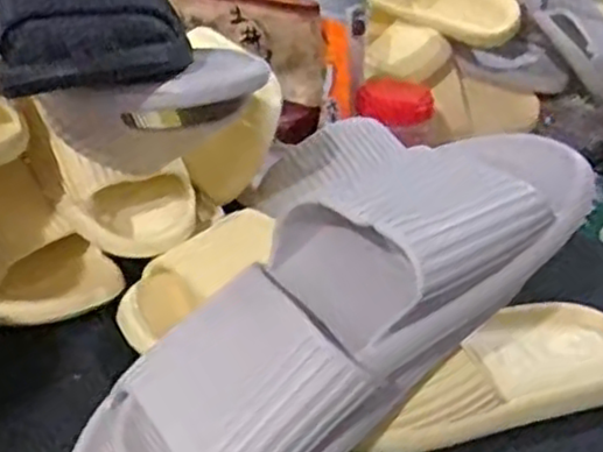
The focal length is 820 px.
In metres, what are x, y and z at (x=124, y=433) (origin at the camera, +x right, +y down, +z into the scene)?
(-0.084, 0.098, 0.392)

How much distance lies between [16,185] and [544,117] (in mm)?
782

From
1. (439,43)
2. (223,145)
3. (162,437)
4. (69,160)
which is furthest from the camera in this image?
(439,43)

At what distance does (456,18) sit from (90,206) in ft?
2.184

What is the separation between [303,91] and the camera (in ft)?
2.974

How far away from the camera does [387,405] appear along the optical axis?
0.421 m

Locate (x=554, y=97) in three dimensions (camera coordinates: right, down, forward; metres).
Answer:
(0.360, -0.184, 1.163)

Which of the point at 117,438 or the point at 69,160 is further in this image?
the point at 69,160

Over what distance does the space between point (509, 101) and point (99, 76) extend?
754mm

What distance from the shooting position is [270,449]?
373 millimetres

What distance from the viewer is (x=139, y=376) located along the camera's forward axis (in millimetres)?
415

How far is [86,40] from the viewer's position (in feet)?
1.429

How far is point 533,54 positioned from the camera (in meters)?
1.135

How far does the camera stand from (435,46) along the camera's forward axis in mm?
1028

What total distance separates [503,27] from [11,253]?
711 mm

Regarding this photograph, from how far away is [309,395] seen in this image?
0.373 metres

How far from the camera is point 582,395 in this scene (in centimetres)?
48.7

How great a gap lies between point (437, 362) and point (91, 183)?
257 mm

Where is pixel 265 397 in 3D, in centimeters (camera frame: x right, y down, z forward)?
(-1.6, 7.8, 37.6)

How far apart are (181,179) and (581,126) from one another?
2.481 ft

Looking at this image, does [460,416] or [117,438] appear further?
[460,416]

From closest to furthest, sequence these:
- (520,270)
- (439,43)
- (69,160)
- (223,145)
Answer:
(520,270), (69,160), (223,145), (439,43)

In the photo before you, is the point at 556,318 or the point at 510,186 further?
the point at 556,318
